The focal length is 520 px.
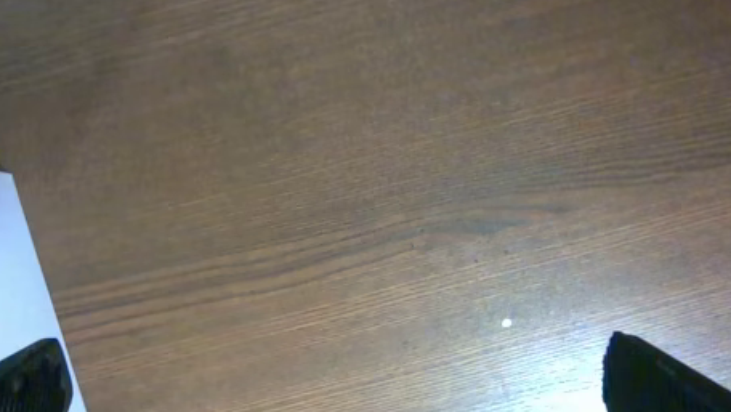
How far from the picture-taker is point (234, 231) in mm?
334

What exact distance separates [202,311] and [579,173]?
0.262m

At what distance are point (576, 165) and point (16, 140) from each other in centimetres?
37.2

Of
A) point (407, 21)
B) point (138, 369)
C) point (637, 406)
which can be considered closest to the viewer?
point (637, 406)

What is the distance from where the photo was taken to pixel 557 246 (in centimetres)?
35.2

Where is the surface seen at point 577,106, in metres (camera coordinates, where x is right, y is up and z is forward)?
(0.141, 0.067, 0.357)

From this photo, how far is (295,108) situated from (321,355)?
0.161 meters

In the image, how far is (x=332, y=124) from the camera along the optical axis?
342 mm

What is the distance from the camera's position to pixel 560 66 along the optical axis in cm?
35.7

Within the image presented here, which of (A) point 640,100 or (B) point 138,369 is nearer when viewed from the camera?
(B) point 138,369

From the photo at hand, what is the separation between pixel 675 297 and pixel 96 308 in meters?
0.375

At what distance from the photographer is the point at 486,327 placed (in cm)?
34.6

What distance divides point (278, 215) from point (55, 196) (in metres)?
0.148

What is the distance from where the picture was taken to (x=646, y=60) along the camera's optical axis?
14.27 inches

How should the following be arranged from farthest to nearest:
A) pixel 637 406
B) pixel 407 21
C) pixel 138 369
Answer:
pixel 407 21
pixel 138 369
pixel 637 406

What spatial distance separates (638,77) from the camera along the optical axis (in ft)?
1.186

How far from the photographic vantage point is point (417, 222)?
0.345m

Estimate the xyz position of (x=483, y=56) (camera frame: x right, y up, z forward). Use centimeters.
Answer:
(7.8, 10.0, 35.3)

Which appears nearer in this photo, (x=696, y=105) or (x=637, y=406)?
(x=637, y=406)

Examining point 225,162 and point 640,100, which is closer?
point 225,162

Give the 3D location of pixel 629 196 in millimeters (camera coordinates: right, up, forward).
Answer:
(172, 7, 357)

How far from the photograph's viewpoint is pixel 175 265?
0.330 m

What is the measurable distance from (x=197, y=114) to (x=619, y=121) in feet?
0.921
